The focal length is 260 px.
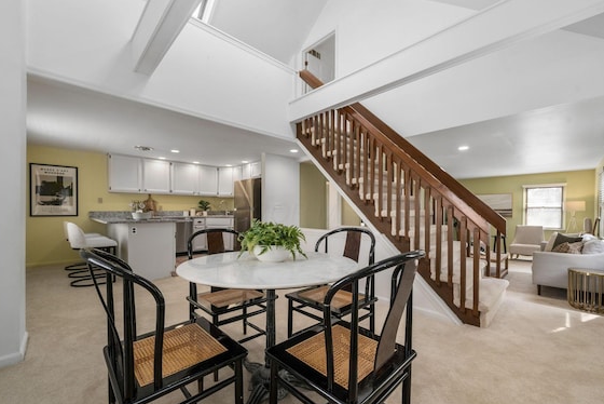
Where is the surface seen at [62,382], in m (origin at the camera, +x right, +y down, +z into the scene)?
(-1.43, 1.08, 1.50)

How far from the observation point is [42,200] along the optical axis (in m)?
4.62

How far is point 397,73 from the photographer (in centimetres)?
227

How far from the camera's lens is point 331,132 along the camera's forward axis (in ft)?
11.3

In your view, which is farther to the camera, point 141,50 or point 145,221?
point 145,221

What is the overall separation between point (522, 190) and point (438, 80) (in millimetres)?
5974

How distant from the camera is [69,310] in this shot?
8.43ft

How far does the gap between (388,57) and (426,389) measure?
2.49 m

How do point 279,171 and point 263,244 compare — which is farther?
point 279,171

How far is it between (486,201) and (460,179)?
94 cm

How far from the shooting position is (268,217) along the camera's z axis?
453cm

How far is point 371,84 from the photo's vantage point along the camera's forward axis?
2.49 m

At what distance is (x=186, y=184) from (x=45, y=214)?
8.06 ft

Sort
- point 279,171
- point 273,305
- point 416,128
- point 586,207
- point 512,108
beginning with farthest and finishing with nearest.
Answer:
point 586,207, point 279,171, point 416,128, point 512,108, point 273,305

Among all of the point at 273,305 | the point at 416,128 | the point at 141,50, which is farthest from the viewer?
the point at 416,128

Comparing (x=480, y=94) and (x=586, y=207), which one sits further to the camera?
(x=586, y=207)

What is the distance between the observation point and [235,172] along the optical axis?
6467 mm

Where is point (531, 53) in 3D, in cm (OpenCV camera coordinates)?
(224, -144, 262)

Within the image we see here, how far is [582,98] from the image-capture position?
239 centimetres

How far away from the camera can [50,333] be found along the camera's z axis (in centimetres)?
209

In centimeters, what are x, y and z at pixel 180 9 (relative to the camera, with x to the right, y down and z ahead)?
(-76, -121, 169)

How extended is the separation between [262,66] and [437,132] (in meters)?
2.41

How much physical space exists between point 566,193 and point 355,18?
6.80m
